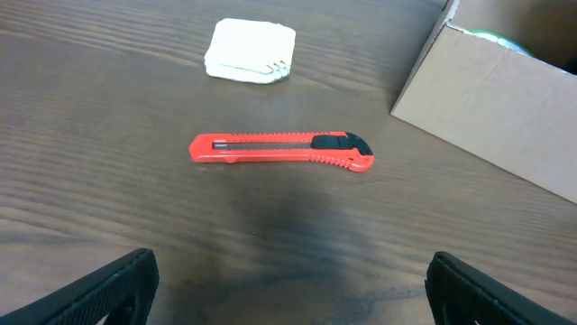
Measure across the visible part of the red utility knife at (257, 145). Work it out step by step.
Physical size ≈ 14.4 cm
Edges: (192, 142), (372, 153)
Apparent size = √((372 − 192)² + (153 − 142)²) = 180 px
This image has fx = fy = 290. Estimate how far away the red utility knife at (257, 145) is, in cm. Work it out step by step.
Distance from the camera = focal length × physical size ÷ apparent size = 290 × 14.4 ÷ 180 = 23.2 cm
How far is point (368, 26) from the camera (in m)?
0.374
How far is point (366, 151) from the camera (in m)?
0.243
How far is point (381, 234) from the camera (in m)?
0.216
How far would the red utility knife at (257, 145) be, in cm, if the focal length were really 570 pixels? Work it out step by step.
Distance from the camera = focal length × physical size ÷ apparent size = 570 × 14.4 ÷ 180 = 45.6 cm
